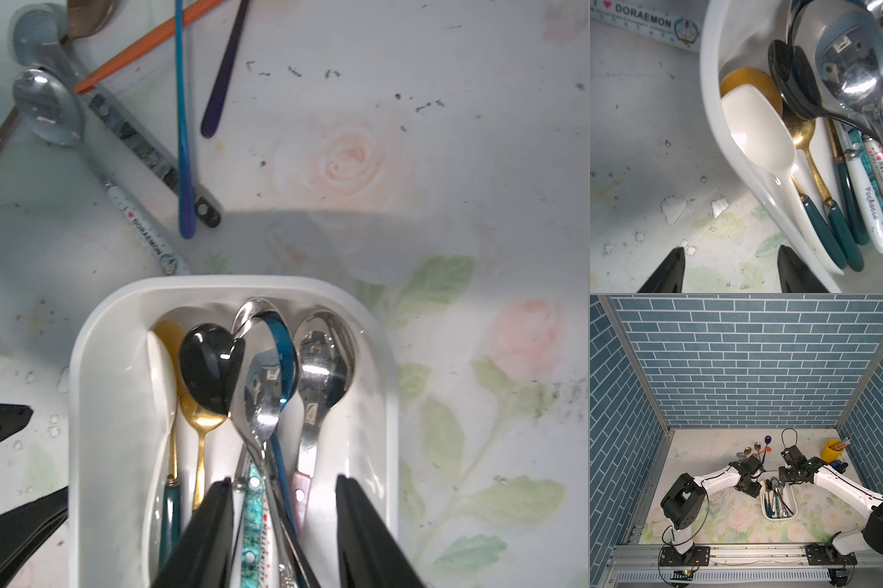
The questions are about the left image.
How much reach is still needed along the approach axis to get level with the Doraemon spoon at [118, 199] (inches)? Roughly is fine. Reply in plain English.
The axial distance from the jaws to the Doraemon spoon at [118, 199] is 7 in.
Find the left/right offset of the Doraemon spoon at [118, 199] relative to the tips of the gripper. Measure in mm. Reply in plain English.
The side-to-side move that centers the gripper on the Doraemon spoon at [118, 199] is 111 mm left.
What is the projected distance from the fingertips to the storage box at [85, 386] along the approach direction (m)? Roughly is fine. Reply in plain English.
The approach-axis offset between the TCP and the storage box at [85, 386] is 0.07 m.
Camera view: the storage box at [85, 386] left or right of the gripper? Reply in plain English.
Aligning the TCP with the storage box at [85, 386] requires a shift to the left.
